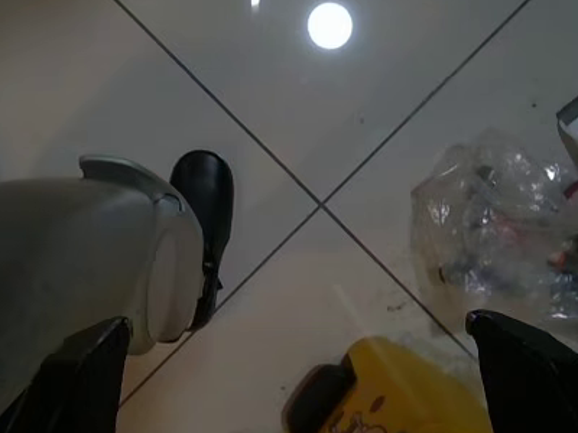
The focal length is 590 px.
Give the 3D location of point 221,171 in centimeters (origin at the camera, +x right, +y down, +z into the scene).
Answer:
(-7.1, -4.9, 61.6)

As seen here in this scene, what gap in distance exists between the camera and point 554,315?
0.621 m

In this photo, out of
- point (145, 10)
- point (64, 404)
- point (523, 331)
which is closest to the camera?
point (64, 404)

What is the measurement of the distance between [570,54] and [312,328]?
15.37 inches

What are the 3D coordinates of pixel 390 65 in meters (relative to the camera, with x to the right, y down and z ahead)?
(0.104, -0.156, 0.614)

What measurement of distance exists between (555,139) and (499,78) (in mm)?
85

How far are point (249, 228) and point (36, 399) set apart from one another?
560 millimetres

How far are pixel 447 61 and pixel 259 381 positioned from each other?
402mm

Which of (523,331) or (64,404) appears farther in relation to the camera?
(523,331)

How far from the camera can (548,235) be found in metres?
0.614

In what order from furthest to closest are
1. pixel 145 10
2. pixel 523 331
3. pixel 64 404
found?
pixel 145 10 > pixel 523 331 > pixel 64 404

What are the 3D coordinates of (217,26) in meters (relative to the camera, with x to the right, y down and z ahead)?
(-0.073, -0.193, 0.593)

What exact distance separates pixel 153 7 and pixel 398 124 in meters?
0.276

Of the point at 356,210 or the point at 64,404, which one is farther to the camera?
the point at 356,210

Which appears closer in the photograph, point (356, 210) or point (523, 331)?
point (523, 331)

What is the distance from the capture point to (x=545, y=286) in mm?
616

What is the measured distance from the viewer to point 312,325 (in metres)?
0.663

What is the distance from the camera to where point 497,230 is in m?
0.621

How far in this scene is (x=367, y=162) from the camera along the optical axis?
2.071ft

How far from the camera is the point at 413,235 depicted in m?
0.642

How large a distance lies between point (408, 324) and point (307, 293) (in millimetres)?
119

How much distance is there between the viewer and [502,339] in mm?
105

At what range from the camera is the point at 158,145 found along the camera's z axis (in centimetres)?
61.2
